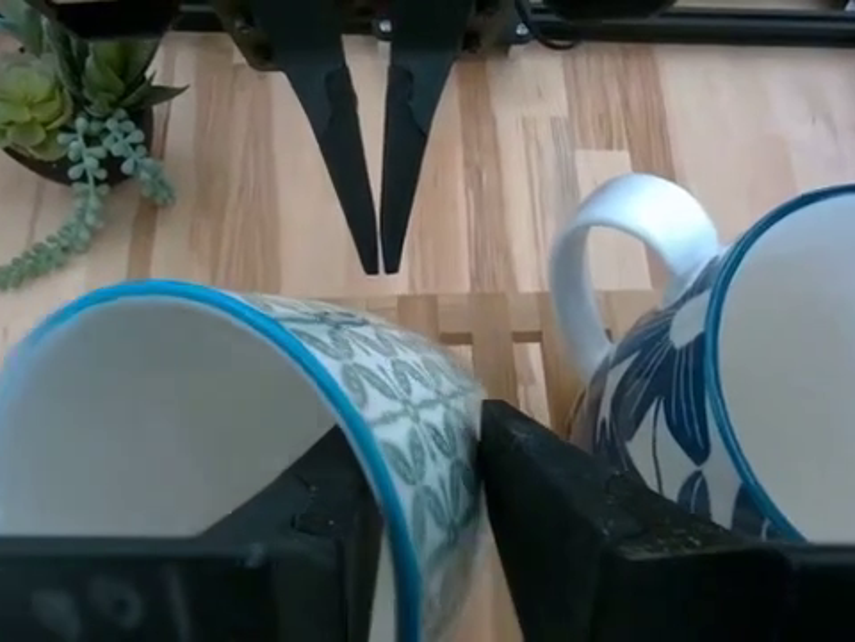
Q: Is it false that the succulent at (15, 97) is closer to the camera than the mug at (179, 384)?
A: yes
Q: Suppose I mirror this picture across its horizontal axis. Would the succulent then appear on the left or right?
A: left
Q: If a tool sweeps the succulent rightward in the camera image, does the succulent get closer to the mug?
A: yes
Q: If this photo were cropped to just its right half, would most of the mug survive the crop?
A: no
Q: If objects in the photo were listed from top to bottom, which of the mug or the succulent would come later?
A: the mug
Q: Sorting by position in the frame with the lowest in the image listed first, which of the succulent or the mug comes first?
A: the mug
